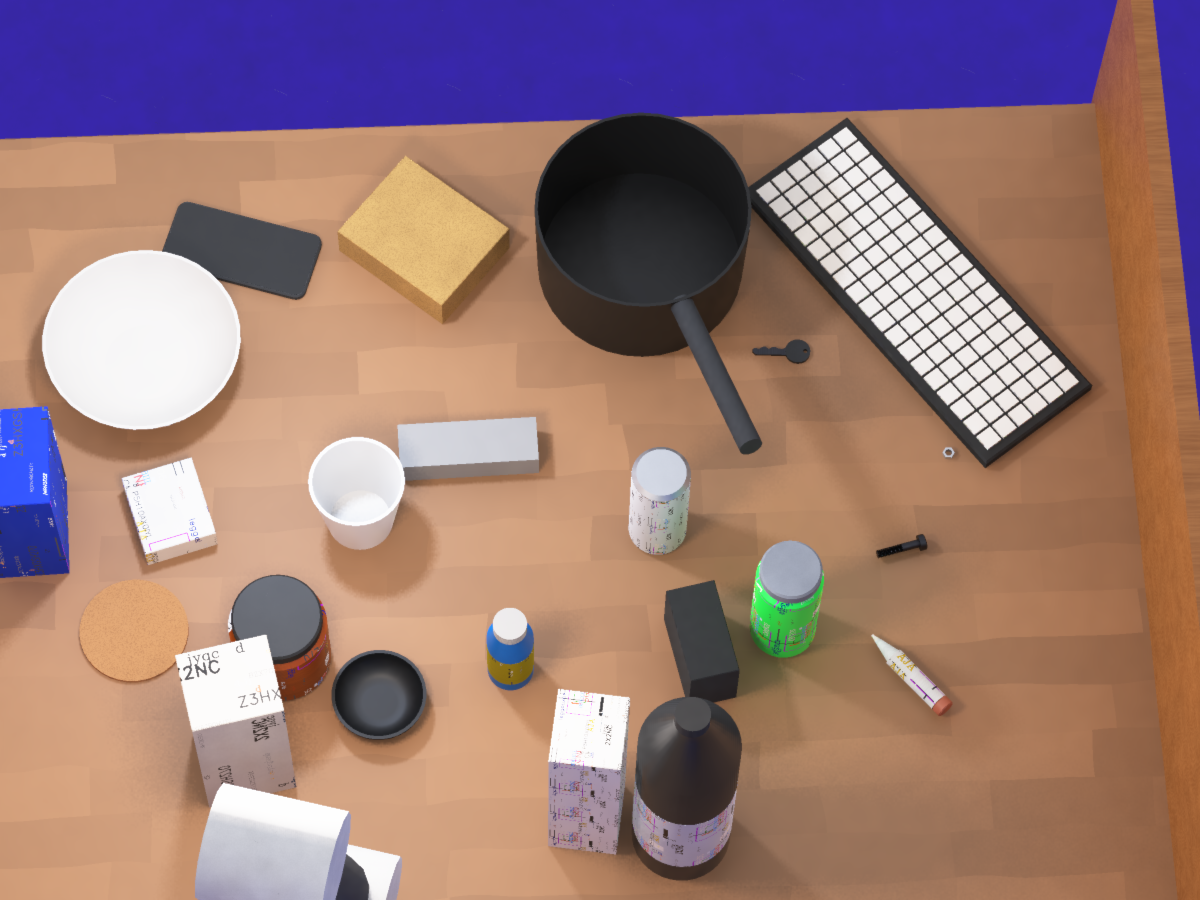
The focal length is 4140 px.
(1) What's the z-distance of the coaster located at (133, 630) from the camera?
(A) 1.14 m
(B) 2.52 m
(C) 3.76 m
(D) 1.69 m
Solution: C
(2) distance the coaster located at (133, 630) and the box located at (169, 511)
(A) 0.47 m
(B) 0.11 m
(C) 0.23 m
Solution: B
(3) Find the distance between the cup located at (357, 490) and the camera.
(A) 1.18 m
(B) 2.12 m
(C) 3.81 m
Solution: C
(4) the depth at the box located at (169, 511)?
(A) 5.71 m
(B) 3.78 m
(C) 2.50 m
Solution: B
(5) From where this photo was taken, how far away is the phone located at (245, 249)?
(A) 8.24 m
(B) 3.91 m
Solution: B
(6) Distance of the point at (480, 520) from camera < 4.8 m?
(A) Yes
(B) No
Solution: A
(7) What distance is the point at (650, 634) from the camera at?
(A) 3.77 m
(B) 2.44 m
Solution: A
